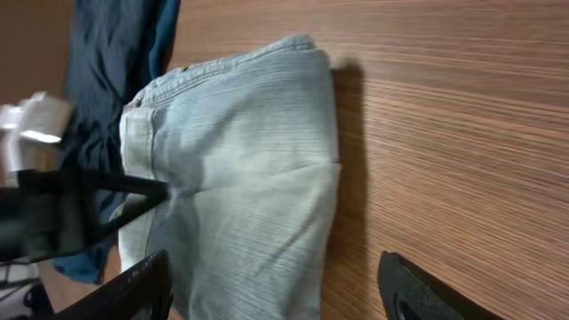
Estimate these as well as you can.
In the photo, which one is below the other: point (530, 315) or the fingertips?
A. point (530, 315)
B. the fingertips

A

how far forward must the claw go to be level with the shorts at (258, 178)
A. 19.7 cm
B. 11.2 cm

B

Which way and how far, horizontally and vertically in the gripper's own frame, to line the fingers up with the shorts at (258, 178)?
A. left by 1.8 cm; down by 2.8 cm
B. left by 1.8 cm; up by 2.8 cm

A

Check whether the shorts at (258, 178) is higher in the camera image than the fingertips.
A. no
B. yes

B

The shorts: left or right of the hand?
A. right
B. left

B

